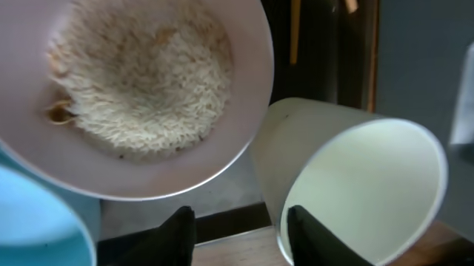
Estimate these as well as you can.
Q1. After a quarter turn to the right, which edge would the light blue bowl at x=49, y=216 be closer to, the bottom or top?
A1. top

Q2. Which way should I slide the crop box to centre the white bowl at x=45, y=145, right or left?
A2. left

